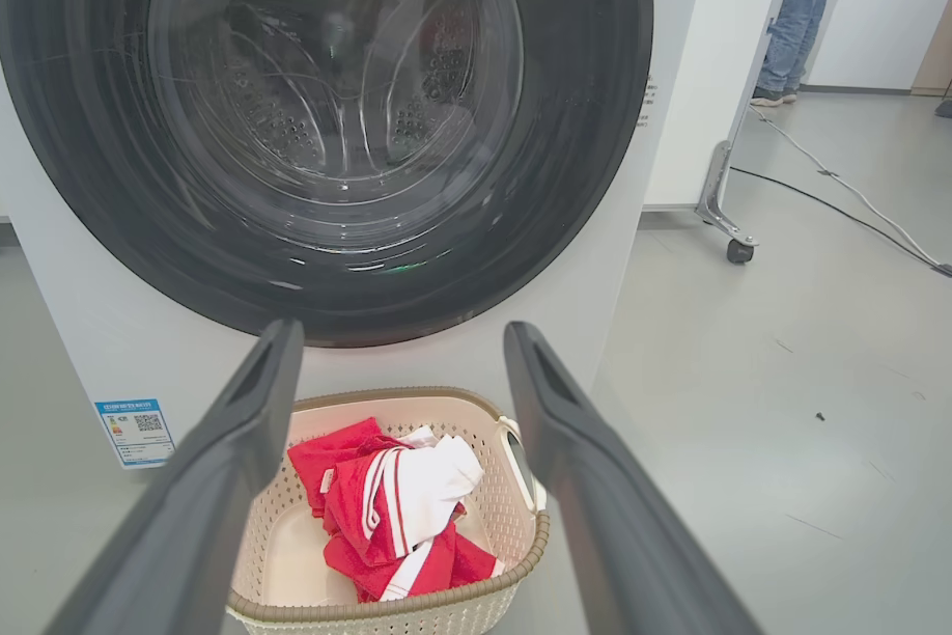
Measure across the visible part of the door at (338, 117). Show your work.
True size: about 47.0 cm
Edges: (19, 117), (636, 117)
Apparent size = 636 - 19 = 617 px
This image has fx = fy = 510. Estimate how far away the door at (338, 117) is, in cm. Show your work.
Distance = focal length * true size / apparent size = 510 * 47.0 / 617 = 38.8 cm
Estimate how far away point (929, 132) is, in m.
2.37
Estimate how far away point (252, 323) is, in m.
0.48
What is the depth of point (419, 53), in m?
0.43
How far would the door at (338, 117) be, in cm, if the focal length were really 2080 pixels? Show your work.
Distance = focal length * true size / apparent size = 2080 * 47.0 / 617 = 158.4 cm
